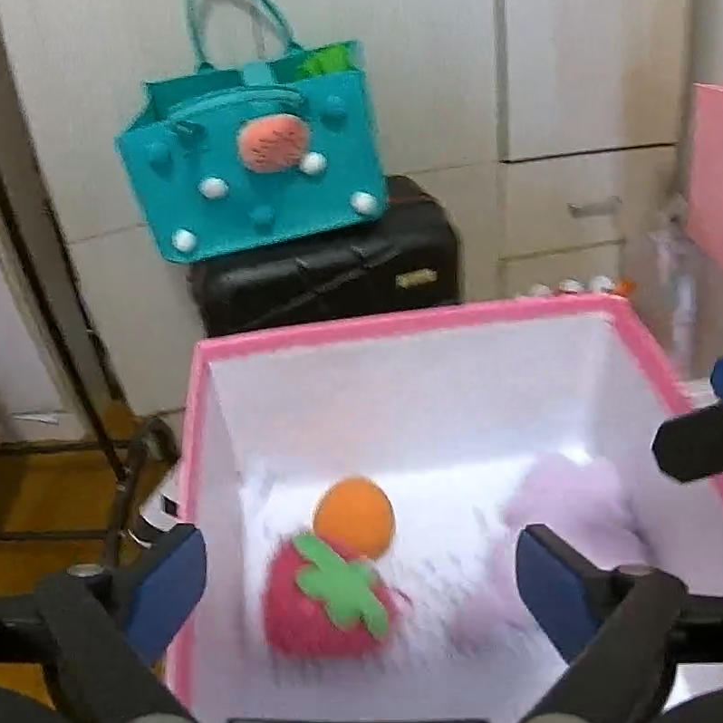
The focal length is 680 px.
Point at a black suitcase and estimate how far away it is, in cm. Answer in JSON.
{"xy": [328, 273], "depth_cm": 84.0}
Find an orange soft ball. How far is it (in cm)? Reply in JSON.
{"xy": [355, 515], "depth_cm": 32.7}
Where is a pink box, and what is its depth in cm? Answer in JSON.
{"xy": [400, 320], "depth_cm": 31.1}
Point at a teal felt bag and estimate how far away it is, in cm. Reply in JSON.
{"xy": [255, 168], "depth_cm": 73.8}
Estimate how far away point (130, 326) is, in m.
1.09
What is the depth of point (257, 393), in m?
0.33
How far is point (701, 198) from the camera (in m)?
0.89
